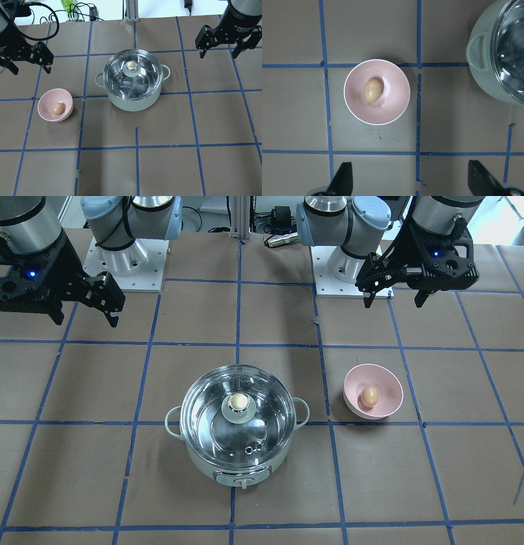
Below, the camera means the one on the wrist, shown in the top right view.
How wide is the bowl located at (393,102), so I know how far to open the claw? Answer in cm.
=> Approximately 14.7cm.
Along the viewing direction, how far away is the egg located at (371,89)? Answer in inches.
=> Its depth is about 17.5in.
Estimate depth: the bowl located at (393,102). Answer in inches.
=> Roughly 18.5in from the viewpoint.
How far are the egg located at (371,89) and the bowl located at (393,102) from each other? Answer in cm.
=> roughly 6.3cm
